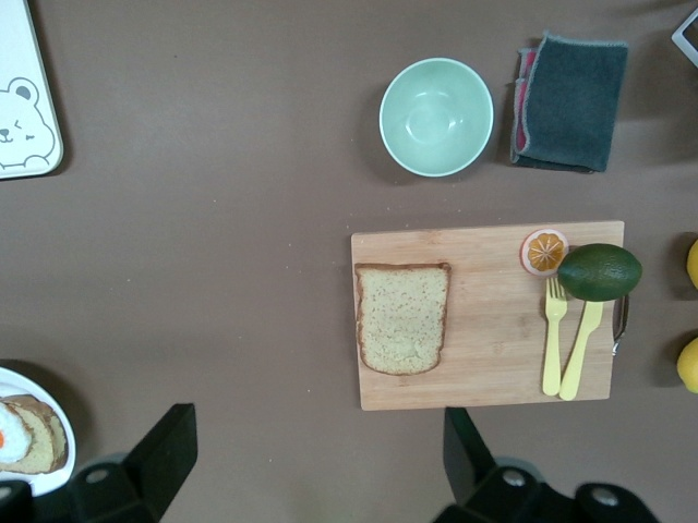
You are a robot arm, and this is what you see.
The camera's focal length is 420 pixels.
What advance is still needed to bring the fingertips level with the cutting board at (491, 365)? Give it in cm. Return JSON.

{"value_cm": 37}

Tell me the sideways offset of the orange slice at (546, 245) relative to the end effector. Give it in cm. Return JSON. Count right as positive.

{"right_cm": 25}

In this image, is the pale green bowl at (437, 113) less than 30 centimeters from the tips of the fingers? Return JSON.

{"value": false}

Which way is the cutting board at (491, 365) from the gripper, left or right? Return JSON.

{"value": "right"}

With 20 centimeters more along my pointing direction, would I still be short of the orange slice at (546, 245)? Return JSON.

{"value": true}

